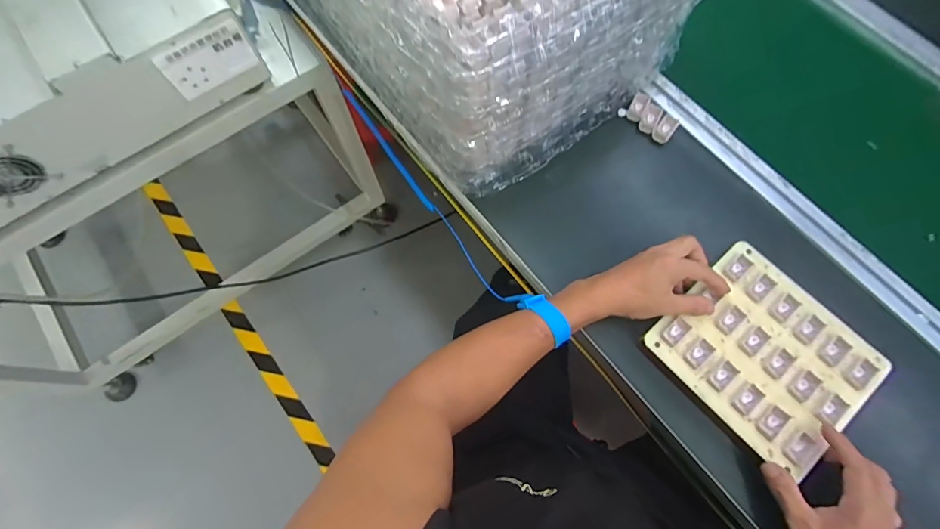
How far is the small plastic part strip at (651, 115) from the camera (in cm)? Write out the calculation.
Opposite edges: (630, 102), (672, 136)
Real size ≈ 7.2 cm
Size in the image = √((672 - 630)² + (136 - 102)²) = 54 px
Focal length ≈ 440 px
Depth = focal length · real size / size in the image = 440 · 7.2 / 54 = 58.7 cm
